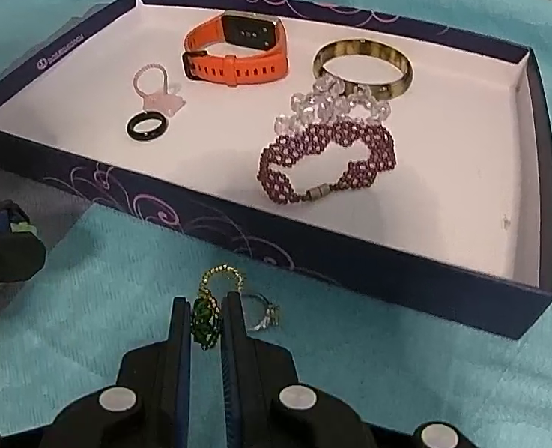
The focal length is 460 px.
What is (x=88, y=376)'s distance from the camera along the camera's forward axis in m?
0.149

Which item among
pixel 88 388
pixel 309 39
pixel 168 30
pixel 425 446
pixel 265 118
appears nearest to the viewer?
pixel 425 446

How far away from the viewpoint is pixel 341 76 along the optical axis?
26.8 cm

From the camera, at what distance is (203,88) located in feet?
0.862

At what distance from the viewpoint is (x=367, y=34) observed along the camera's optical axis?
0.279 m

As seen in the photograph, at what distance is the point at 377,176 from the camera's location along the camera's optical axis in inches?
8.34

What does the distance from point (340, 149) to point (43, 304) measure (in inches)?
6.09

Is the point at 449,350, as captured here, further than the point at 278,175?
No

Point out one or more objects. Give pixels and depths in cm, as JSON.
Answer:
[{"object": "green bead pendant", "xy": [204, 328], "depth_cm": 12.7}]

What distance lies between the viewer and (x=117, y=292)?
0.568 feet

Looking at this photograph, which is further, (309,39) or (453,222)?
(309,39)

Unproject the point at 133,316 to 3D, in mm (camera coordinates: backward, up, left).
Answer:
(-166, -36, 53)

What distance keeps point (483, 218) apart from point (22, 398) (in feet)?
0.667

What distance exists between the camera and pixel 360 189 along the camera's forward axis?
0.678ft

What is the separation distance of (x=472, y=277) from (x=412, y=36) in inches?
7.42

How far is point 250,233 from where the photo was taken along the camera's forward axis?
0.170m

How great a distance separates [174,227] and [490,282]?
126 mm

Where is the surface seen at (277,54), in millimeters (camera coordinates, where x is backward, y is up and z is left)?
(-255, 98, -3)
